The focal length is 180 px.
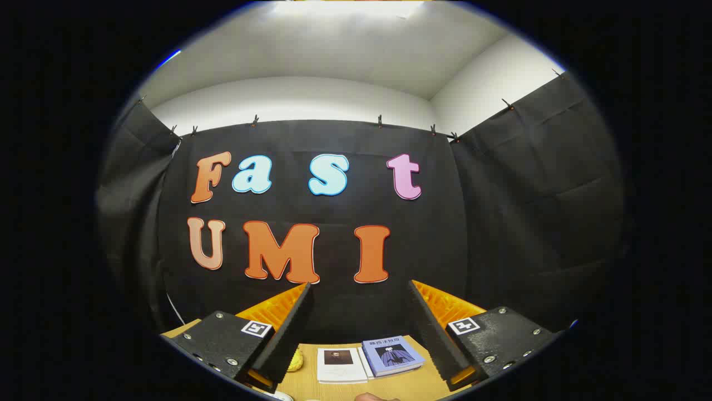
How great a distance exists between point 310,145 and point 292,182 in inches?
11.14

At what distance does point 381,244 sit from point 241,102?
2.16m

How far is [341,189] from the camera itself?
91.3 centimetres

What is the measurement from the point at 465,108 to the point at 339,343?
2556mm

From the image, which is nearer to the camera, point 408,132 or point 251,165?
point 251,165

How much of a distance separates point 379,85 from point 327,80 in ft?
2.28

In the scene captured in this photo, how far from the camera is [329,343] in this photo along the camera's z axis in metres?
0.64

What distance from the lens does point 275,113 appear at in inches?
55.91

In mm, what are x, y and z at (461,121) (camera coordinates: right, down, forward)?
(1130, -1112, 1596)

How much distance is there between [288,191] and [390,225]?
54.6 centimetres

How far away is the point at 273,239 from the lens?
0.77 metres

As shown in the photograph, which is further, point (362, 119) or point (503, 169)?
point (362, 119)

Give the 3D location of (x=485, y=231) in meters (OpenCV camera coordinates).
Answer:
(0.739, 0.159, 0.898)

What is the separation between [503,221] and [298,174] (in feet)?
3.83

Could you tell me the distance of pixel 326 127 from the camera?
3.375 feet

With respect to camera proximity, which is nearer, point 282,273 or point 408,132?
point 282,273

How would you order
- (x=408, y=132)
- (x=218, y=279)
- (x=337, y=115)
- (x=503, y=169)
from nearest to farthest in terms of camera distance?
(x=218, y=279) → (x=503, y=169) → (x=408, y=132) → (x=337, y=115)

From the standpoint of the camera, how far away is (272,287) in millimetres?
710

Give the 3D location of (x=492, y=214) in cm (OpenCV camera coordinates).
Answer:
(77.4, 4.5, 87.3)

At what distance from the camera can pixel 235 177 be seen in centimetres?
84.0

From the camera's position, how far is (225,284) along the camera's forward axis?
668 mm

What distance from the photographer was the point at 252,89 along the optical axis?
4.708 ft

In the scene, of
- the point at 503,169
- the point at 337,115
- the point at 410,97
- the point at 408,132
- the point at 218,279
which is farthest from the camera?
the point at 410,97
